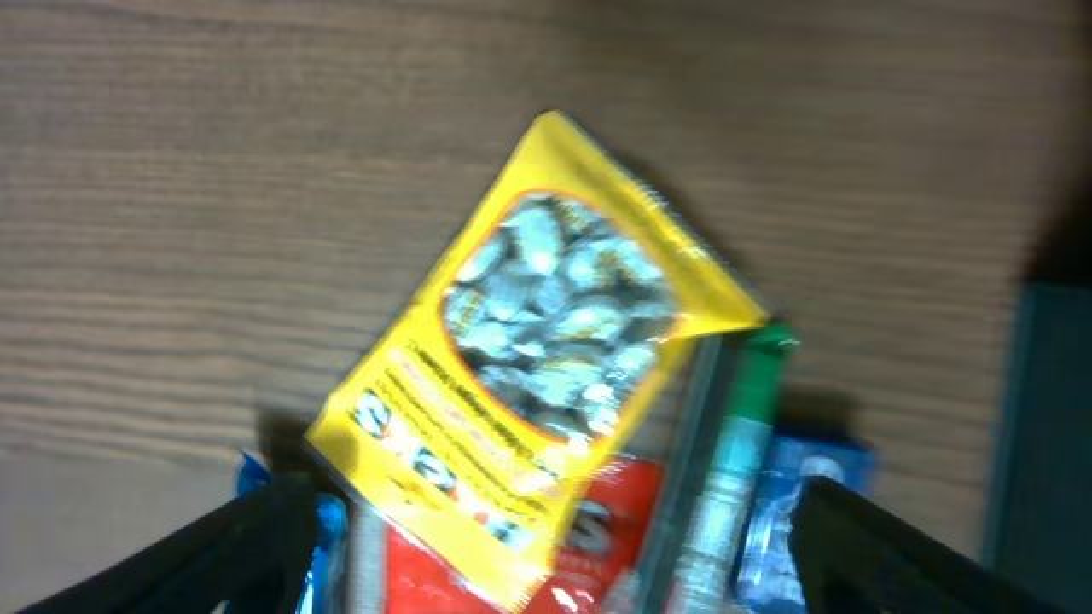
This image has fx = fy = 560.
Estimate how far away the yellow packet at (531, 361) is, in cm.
22.5
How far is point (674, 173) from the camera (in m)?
0.22
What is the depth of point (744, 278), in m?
0.22
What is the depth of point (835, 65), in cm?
20.7
